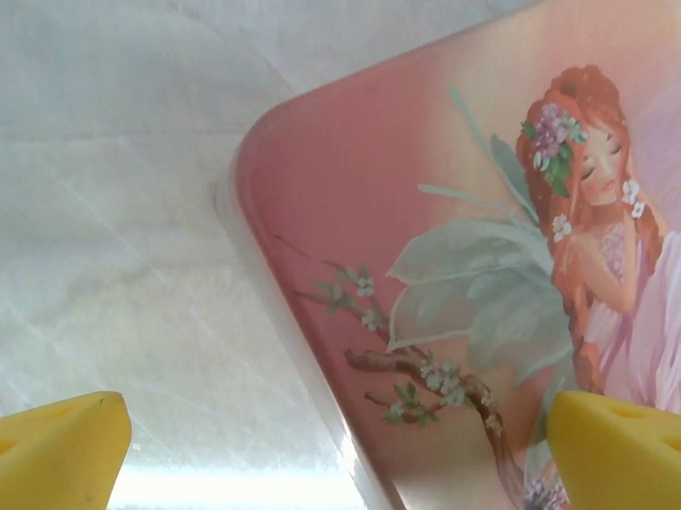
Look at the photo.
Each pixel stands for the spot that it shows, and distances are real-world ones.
Euclidean distance pixel column 197, row 308 to pixel column 486, row 18	7 inches
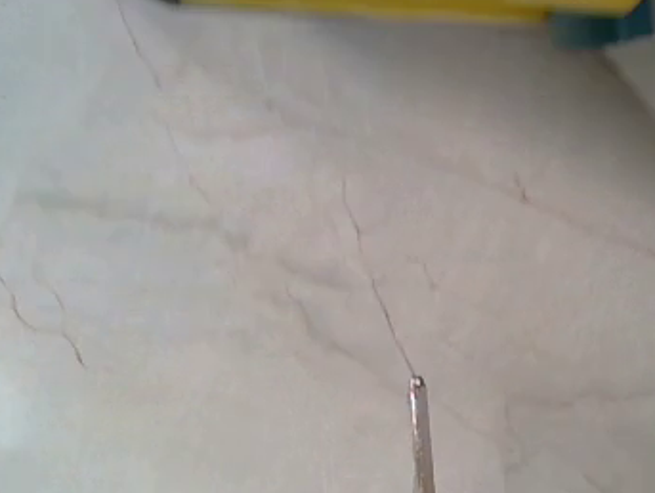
Euclidean distance pixel column 480, row 171 to pixel column 73, row 203	4 inches
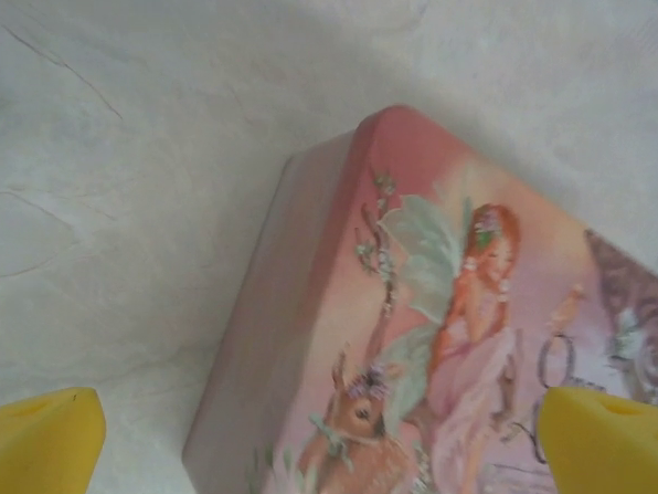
Euclidean distance pixel column 377, row 87 to pixel column 169, row 311	7 inches
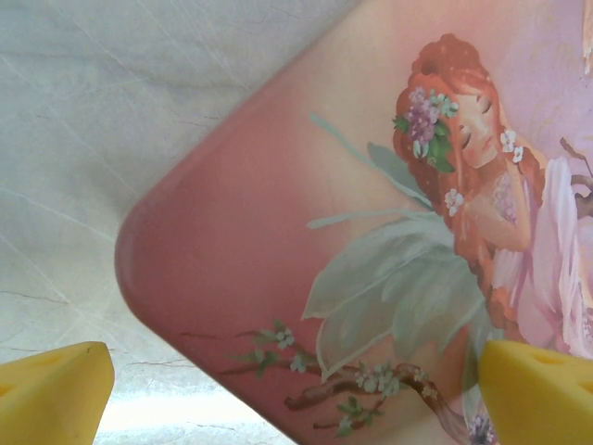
Euclidean distance pixel column 213, row 64 to pixel column 107, row 397	5 inches
